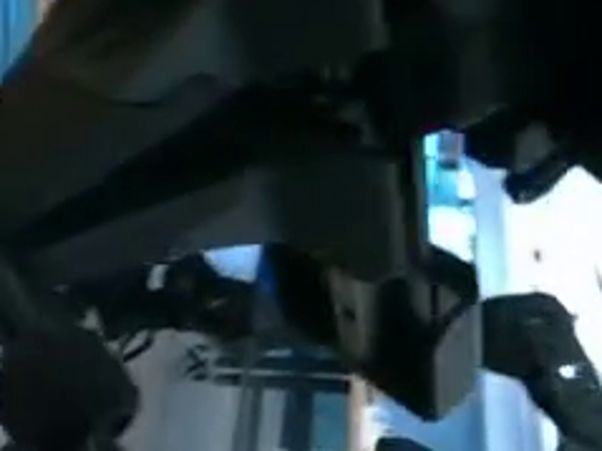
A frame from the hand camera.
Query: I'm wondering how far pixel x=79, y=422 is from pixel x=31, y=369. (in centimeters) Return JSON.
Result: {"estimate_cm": 1.1}
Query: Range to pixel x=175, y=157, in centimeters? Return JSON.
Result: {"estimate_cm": 13.5}
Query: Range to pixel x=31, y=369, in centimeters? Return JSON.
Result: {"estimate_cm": 11.3}
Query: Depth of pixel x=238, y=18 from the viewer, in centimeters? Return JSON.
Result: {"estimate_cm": 12.2}
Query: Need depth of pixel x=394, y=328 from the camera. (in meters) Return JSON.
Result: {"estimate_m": 0.176}
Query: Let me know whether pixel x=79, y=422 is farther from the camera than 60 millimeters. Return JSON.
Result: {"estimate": true}
